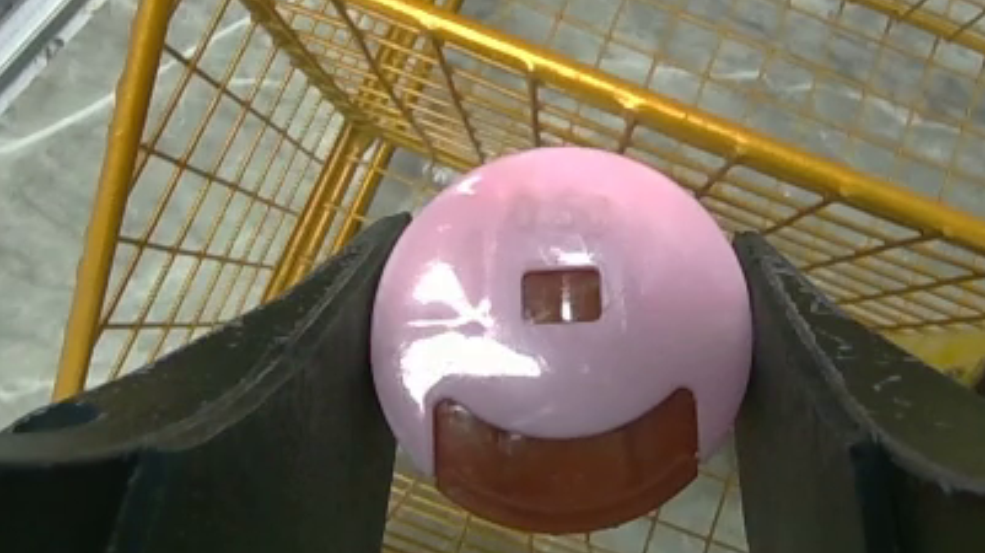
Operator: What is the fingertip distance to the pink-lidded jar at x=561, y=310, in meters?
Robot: 0.033 m.
